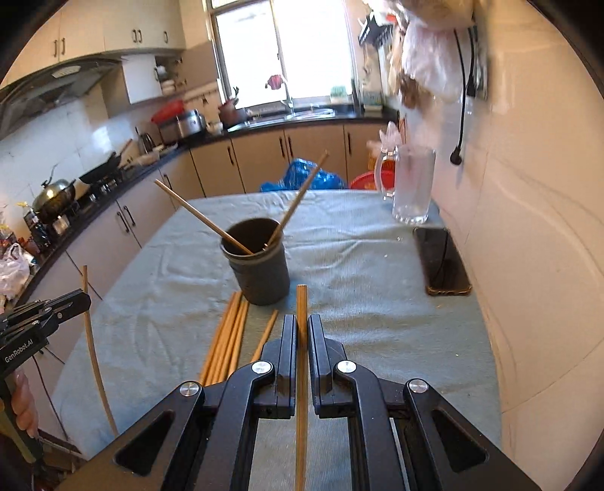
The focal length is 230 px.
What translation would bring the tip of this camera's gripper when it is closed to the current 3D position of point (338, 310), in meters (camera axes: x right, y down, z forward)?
(0.054, 0.030, 0.178)

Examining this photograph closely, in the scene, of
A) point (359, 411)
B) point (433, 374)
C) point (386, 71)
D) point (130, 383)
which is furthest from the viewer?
point (386, 71)

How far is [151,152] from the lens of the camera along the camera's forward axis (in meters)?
1.207

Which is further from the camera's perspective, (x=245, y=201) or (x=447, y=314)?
(x=245, y=201)

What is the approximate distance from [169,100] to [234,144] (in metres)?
1.144

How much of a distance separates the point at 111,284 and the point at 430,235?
130.3 cm

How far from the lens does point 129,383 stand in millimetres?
237

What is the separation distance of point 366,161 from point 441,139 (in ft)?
2.500

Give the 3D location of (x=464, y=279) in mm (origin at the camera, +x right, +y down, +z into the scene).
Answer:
(263, 29, 296)

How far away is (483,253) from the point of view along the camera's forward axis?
0.428 meters

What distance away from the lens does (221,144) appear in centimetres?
138.8

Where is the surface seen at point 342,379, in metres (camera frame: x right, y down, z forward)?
(0.016, 0.041, 0.072)

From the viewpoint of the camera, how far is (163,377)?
249 millimetres

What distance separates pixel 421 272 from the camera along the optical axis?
13.21 inches

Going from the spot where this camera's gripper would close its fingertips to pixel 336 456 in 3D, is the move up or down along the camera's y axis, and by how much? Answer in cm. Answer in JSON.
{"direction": "down", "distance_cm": 15.7}

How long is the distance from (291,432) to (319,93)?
81.93 inches

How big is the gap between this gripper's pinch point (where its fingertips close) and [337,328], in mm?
172

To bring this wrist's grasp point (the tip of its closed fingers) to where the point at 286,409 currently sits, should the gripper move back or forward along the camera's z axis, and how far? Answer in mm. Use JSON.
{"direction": "back", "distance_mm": 66}

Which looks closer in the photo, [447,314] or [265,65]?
[447,314]

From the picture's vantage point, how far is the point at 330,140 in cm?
127.2

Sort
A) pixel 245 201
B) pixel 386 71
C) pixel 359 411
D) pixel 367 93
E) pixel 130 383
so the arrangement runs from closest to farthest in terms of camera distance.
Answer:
1. pixel 359 411
2. pixel 130 383
3. pixel 245 201
4. pixel 386 71
5. pixel 367 93

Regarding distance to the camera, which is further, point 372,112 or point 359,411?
point 372,112

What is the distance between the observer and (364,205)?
507 millimetres

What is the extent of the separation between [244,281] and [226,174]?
147.1cm

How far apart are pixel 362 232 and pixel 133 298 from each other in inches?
18.39

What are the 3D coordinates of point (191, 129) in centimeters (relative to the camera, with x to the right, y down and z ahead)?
(-77.8, -96.3, 137.6)

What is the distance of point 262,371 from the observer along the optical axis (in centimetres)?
7.4
